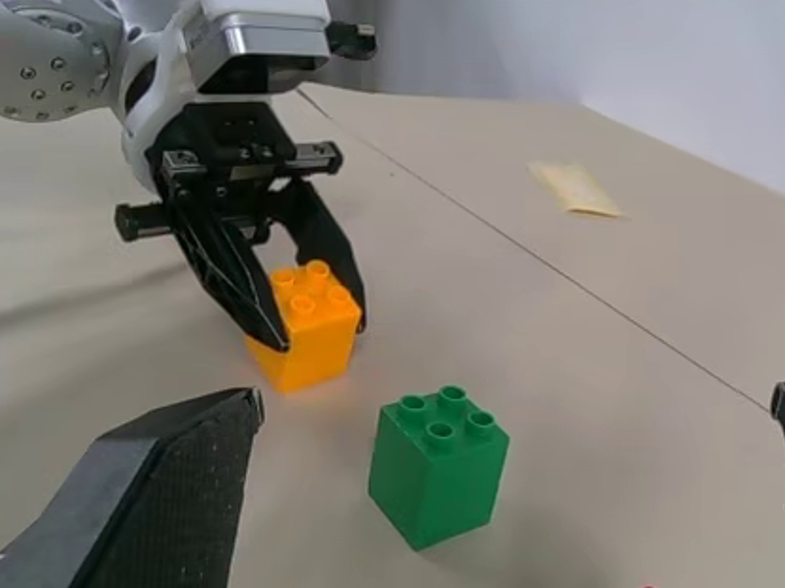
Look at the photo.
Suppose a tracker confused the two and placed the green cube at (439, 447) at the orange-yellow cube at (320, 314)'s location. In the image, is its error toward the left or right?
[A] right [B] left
[B] left
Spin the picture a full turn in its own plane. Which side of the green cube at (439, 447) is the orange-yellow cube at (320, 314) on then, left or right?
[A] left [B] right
[A] left
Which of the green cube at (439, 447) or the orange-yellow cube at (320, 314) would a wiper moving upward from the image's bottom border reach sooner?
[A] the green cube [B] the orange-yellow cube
[A] the green cube
